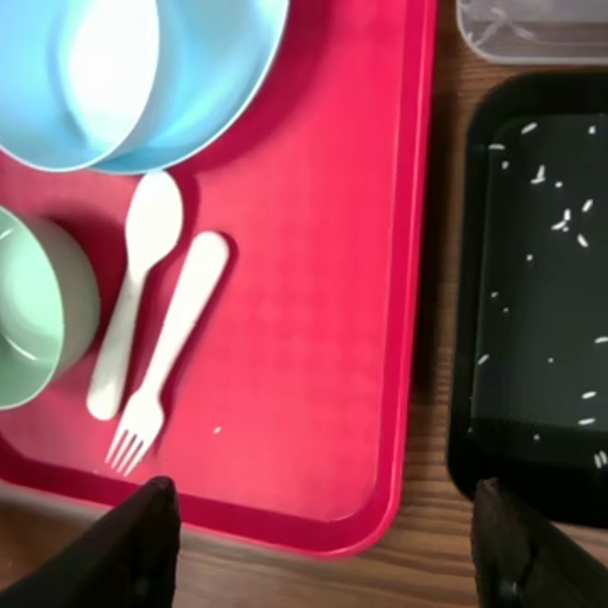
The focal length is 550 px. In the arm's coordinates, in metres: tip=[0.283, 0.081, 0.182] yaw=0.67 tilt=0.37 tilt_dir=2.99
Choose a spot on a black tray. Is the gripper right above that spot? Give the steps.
Black tray: pixel (541, 303)
Spot straight below the gripper: (423, 314)
Offset right in the picture ≈ 0.054 m
Offset up in the picture ≈ 0.009 m
Picture right, in the arm's axes = (cos(yaw), sin(yaw)) = (cos(0.67), sin(0.67)) = (0.784, 0.621)
Picture up, in the arm's axes = (-sin(yaw), cos(yaw)) = (-0.621, 0.784)
Move = offset right * picture right + offset up * picture up = 0.054 * (0.784, 0.621) + 0.009 * (-0.621, 0.784) = (0.037, 0.041) m
Target = tip + move = (0.283, 0.081) + (0.037, 0.041) = (0.320, 0.122) m
Distance to move = sqrt(0.037^2 + 0.041^2) = 0.055 m
Lined up (within 0.02 m)? 0.055 >= 0.02, so no
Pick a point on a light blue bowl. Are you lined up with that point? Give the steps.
Light blue bowl: pixel (53, 56)
Spot straight below the gripper: (423, 314)
Offset right in the picture ≈ -0.207 m
Offset up in the picture ≈ 0.136 m
Picture right, in the arm's axes = (cos(yaw), sin(yaw)) = (cos(0.67), sin(0.67)) = (0.784, 0.621)
Picture up, in the arm's axes = (-sin(yaw), cos(yaw)) = (-0.621, 0.784)
Move = offset right * picture right + offset up * picture up = -0.207 * (0.784, 0.621) + 0.136 * (-0.621, 0.784) = (-0.247, -0.022) m
Target = tip + move = (0.283, 0.081) + (-0.247, -0.022) = (0.036, 0.059) m
Distance to move = sqrt((-0.247)^2 + (-0.022)^2) = 0.248 m
Lined up (within 0.02 m)? 0.248 >= 0.02, so no
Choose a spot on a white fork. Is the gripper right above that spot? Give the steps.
White fork: pixel (206, 259)
Spot straight below the gripper: (423, 314)
Offset right in the picture ≈ -0.115 m
Offset up in the picture ≈ 0.025 m
Picture right, in the arm's axes = (cos(yaw), sin(yaw)) = (cos(0.67), sin(0.67)) = (0.784, 0.621)
Picture up, in the arm's axes = (-sin(yaw), cos(yaw)) = (-0.621, 0.784)
Move = offset right * picture right + offset up * picture up = -0.115 * (0.784, 0.621) + 0.025 * (-0.621, 0.784) = (-0.106, -0.052) m
Target = tip + move = (0.283, 0.081) + (-0.106, -0.052) = (0.177, 0.029) m
Distance to move = sqrt((-0.106)^2 + (-0.052)^2) = 0.118 m
Lined up (within 0.02 m)? 0.118 >= 0.02, so no
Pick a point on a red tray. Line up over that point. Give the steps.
Red tray: pixel (279, 450)
Spot straight below the gripper: (423, 314)
Offset right in the picture ≈ -0.078 m
Offset up in the picture ≈ -0.082 m
Picture right, in the arm's axes = (cos(yaw), sin(yaw)) = (cos(0.67), sin(0.67)) = (0.784, 0.621)
Picture up, in the arm's axes = (-sin(yaw), cos(yaw)) = (-0.621, 0.784)
Move = offset right * picture right + offset up * picture up = -0.078 * (0.784, 0.621) + (-0.082) * (-0.621, 0.784) = (-0.010, -0.113) m
Target = tip + move = (0.283, 0.081) + (-0.010, -0.113) = (0.273, -0.032) m
Distance to move = sqrt((-0.010)^2 + (-0.113)^2) = 0.113 m
Already lined up (within 0.02 m)? 0.113 >= 0.02, so no
